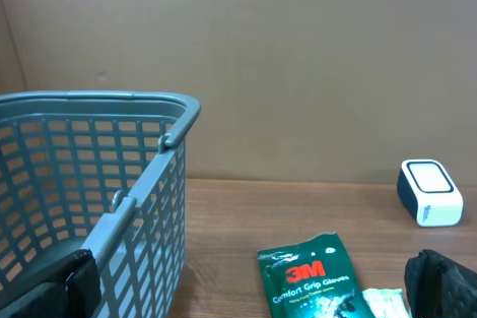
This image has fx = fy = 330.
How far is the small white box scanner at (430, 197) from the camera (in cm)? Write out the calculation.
True size ≈ 14.4 cm
Edges: (407, 160), (448, 224)
Size in pixels = √((448 − 407)² + (224 − 160)²) = 76 px
Depth = focal length × true size ÷ size in pixels = 330 × 14.4 ÷ 76 = 62.5 cm
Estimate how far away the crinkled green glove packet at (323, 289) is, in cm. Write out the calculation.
True size ≈ 12.6 cm
Edges: (269, 305), (356, 281)
Size in pixels = √((356 − 269)² + (305 − 281)²) = 90 px
Depth = focal length × true size ÷ size in pixels = 330 × 12.6 ÷ 90 = 46.2 cm
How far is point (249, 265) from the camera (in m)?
0.54
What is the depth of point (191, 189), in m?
0.76
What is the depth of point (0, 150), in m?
0.44
